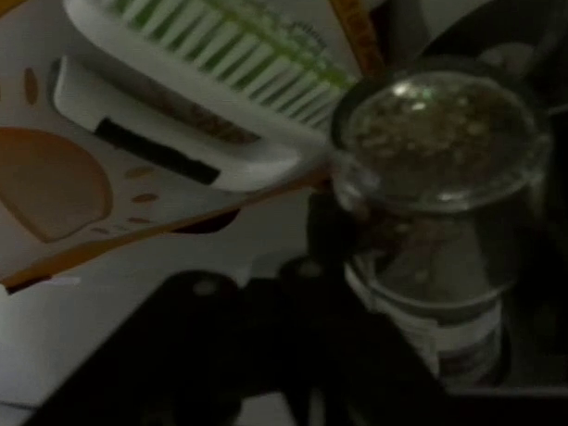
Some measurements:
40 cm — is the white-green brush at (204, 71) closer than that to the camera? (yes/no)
yes

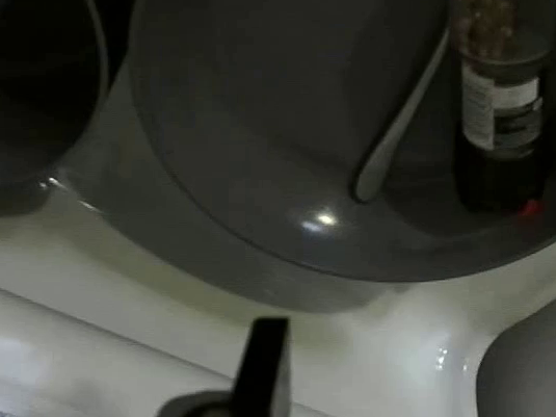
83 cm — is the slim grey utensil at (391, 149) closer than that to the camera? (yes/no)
yes

